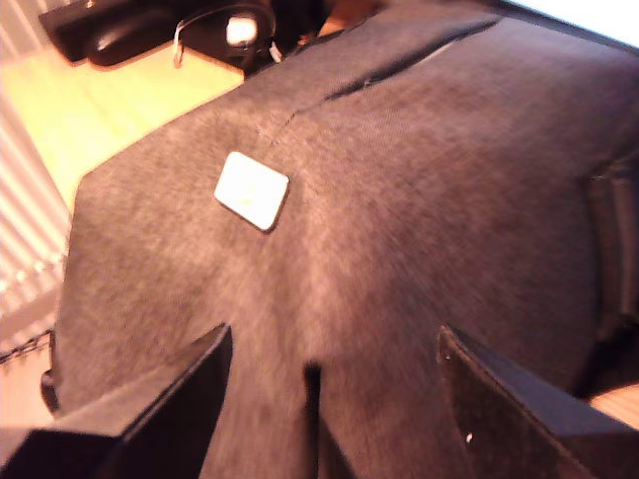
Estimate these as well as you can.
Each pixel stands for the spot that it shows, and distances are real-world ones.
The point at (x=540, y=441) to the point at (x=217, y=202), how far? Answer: 20.5 centimeters.
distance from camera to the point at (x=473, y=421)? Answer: 10.8 centimeters.
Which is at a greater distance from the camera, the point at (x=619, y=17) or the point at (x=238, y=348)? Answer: The point at (x=619, y=17).
